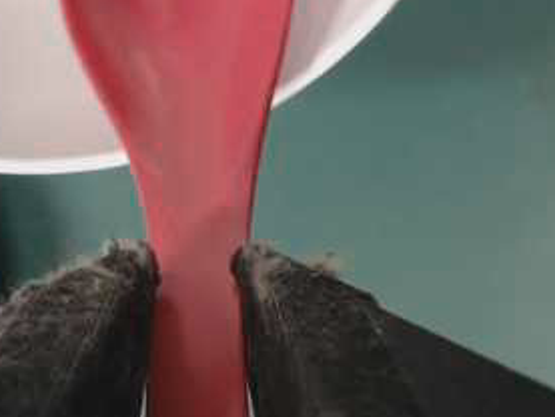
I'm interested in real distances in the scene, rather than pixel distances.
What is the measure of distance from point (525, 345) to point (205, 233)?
0.455 feet

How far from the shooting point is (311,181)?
0.28 meters

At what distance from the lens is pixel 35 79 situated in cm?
21.6

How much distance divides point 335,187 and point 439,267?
0.03 m

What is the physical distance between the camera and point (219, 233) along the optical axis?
16.6 centimetres

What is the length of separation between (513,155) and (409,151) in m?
0.02

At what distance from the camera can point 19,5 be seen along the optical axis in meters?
0.23

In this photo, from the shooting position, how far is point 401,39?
10.40 inches

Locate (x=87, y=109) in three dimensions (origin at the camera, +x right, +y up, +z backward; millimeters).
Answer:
(-31, 16, -210)

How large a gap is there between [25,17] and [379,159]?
0.09m

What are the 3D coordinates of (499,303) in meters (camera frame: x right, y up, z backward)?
(0.048, -0.021, -0.283)

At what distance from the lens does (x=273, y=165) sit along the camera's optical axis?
277 millimetres

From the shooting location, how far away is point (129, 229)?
0.948ft

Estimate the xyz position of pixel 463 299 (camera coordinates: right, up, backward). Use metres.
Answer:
(0.040, -0.020, -0.284)

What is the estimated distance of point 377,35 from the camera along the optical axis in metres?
0.27

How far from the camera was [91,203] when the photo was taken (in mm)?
288
